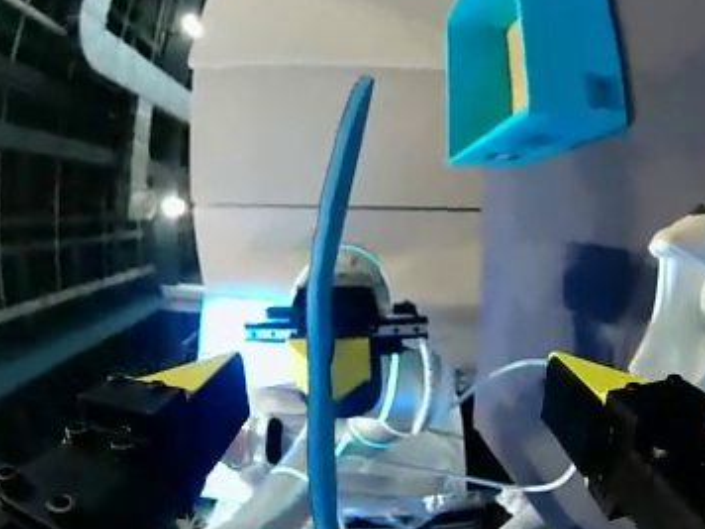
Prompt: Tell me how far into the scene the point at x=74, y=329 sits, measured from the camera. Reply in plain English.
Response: The estimated depth of the point at x=74, y=329 from the camera is 4.81 m.

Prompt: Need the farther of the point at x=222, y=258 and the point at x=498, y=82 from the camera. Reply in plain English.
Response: From the camera's viewpoint, the farther of the point at x=222, y=258 and the point at x=498, y=82 is the point at x=222, y=258.

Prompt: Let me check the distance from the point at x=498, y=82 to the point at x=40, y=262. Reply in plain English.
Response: Measured in 3D, the distance from the point at x=498, y=82 to the point at x=40, y=262 is 5.57 m.

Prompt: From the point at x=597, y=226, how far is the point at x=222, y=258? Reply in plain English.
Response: The point at x=222, y=258 lies at a distance from the point at x=597, y=226 of about 1.91 m.

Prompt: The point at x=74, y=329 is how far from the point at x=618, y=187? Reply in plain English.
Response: The distance separating the point at x=618, y=187 and the point at x=74, y=329 is roughly 6.16 m.

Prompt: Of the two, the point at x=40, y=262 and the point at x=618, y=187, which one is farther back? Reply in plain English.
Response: Comparing the point at x=40, y=262 with the point at x=618, y=187, the object at greater depth is the point at x=40, y=262.

